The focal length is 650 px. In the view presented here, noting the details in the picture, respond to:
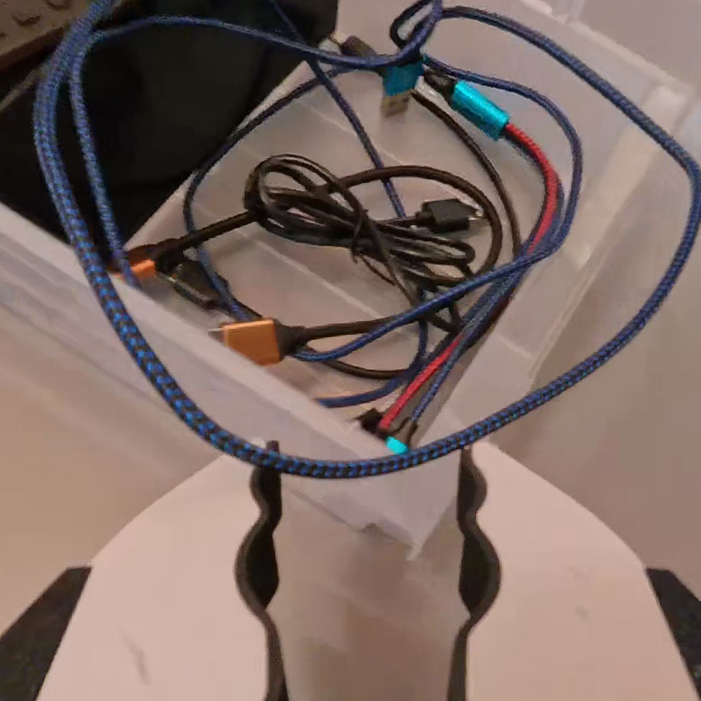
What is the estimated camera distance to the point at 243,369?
14.7 cm

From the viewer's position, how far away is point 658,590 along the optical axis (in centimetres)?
8.1

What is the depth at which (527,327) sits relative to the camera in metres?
0.231

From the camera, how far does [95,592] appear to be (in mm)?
83

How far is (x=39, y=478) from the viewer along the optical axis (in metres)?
0.220

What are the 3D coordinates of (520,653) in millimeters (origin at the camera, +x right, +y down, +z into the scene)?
(21, 37, 71)

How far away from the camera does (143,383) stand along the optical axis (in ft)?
0.754

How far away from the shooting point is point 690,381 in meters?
0.260

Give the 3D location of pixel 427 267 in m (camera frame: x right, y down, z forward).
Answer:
(0.031, -0.027, 0.261)

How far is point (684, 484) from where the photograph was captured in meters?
0.238

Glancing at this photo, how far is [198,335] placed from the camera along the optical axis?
0.487ft

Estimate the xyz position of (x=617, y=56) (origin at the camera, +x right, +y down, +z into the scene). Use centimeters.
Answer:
(9.9, -10.1, 26.6)
